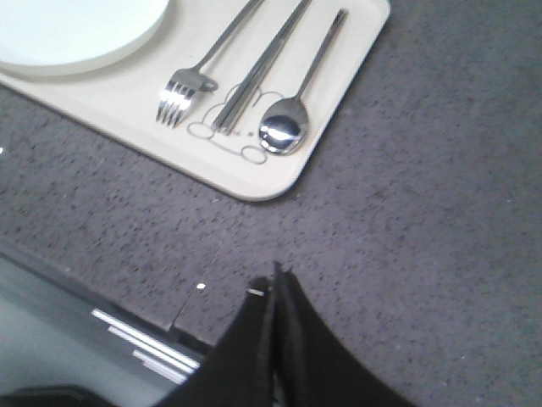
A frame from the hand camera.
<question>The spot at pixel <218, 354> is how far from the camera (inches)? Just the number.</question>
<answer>3.0</answer>
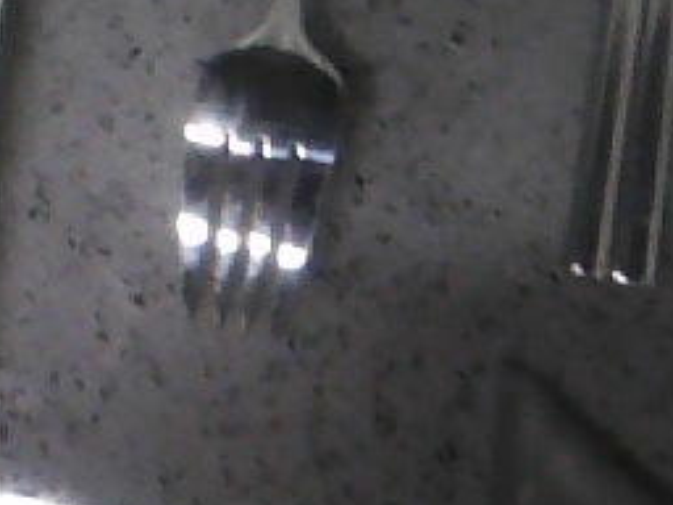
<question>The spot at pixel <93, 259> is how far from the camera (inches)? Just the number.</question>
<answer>8.6</answer>
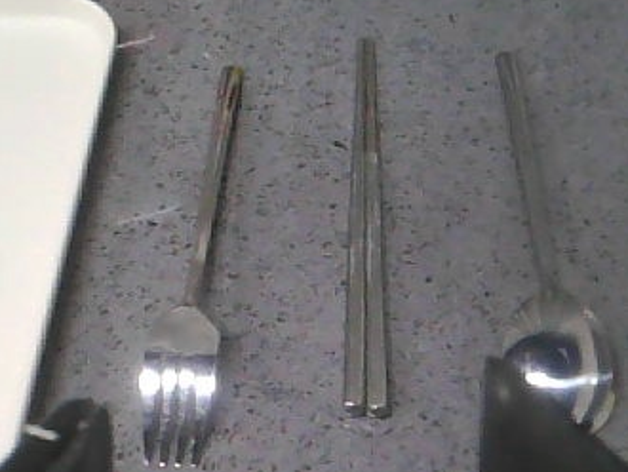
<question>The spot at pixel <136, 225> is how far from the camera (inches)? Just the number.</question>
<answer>13.8</answer>
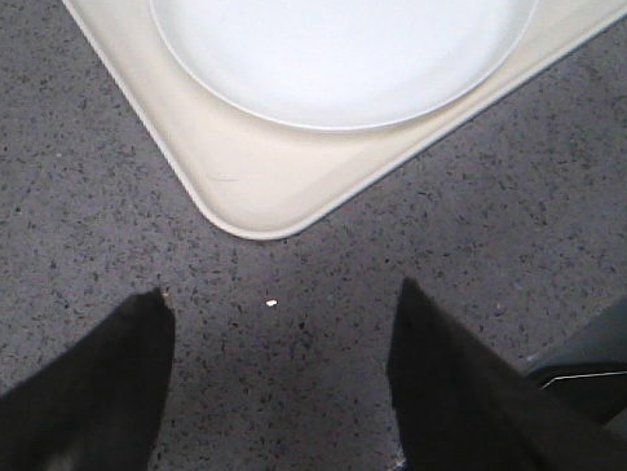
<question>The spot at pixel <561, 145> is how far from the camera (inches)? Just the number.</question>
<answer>11.0</answer>
